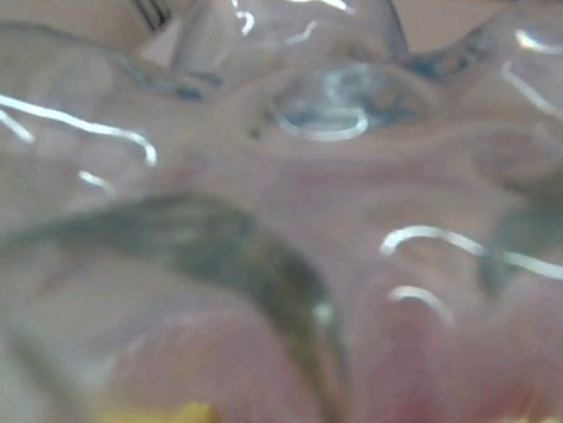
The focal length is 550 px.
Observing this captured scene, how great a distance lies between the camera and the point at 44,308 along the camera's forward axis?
19.4cm

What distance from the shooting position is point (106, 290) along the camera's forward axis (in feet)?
0.632

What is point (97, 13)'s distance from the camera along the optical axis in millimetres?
804

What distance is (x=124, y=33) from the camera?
0.847m
